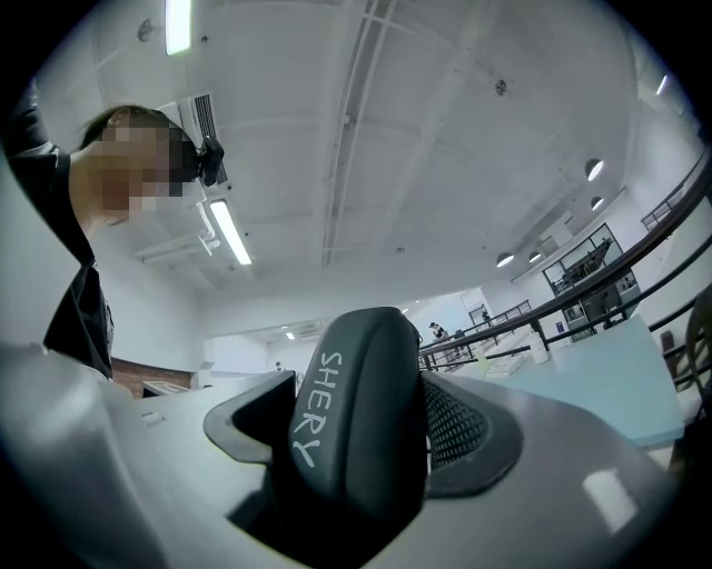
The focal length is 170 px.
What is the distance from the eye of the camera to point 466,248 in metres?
5.01

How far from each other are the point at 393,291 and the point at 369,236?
1.50 metres

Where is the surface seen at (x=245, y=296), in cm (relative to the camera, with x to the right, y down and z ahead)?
(-241.9, 13.6, 333.4)

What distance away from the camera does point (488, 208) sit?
139.95 inches

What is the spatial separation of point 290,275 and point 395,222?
2.64 m

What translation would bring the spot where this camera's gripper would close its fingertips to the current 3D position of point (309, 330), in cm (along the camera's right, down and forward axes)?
(-176.5, 153.7, 626.0)

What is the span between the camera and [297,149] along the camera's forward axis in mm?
1718

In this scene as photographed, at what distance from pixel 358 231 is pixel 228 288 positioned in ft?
10.48

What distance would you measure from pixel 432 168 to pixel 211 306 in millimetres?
5250

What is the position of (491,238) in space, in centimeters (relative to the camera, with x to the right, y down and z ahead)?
(459.3, -175.0, 467.2)

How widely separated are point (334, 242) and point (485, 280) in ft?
18.02

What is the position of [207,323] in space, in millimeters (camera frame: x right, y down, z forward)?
(-3224, 742, 2952)

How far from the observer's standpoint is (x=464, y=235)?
14.622ft

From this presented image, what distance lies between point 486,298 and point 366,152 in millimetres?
6102

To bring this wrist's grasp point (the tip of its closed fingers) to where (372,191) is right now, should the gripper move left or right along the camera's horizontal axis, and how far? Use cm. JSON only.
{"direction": "right", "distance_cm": 30.7}

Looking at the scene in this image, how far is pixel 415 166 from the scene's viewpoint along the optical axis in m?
2.36

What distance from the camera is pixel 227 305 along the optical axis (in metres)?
3.18

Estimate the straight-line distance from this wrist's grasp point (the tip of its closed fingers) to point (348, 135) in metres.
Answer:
2.61

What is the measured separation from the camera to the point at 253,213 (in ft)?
7.54

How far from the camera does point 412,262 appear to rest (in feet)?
14.96

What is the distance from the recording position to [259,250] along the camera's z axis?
9.946 ft

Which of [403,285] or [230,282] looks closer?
[230,282]

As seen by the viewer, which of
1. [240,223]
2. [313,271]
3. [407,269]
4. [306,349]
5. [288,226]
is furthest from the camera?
[306,349]

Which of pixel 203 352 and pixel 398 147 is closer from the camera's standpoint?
pixel 398 147

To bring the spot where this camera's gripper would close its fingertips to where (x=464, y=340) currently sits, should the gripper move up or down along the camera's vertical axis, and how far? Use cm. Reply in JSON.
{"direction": "down", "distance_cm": 43.7}

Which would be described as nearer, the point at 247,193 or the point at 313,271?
the point at 247,193

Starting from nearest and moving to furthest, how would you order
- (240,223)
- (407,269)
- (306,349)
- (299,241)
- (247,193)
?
(247,193) → (240,223) → (299,241) → (407,269) → (306,349)
